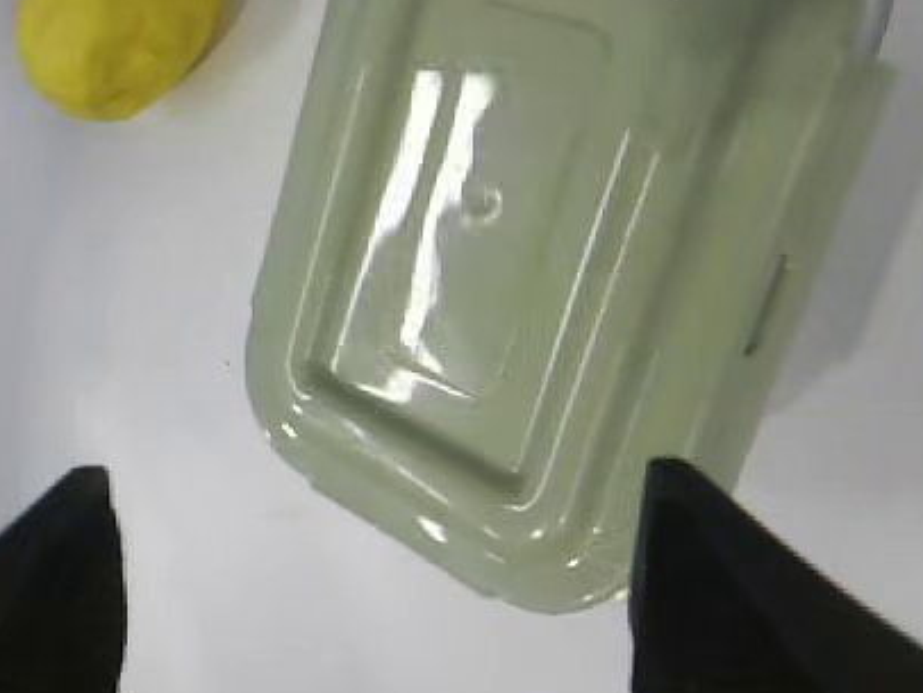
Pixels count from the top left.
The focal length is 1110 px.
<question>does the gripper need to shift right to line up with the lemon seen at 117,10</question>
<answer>nope</answer>
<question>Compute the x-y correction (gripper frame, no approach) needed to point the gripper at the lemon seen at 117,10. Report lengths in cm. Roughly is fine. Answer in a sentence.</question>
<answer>Go 6cm left and 2cm up.</answer>
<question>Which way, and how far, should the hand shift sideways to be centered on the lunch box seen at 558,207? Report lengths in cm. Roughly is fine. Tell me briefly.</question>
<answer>Roughly 4cm right.</answer>
